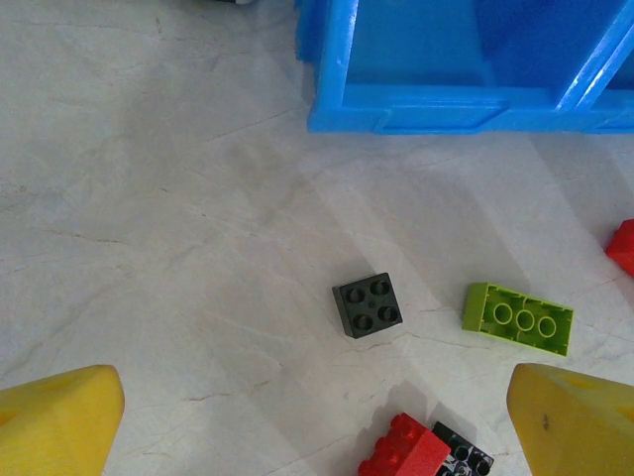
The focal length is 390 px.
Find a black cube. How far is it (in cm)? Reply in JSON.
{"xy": [367, 304], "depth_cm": 22.7}
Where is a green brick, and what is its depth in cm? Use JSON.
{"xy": [517, 317], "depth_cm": 24.1}
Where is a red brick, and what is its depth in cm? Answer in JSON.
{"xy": [416, 451], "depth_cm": 20.8}
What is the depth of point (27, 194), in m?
0.218
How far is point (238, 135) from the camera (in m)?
0.245
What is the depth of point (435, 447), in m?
0.210
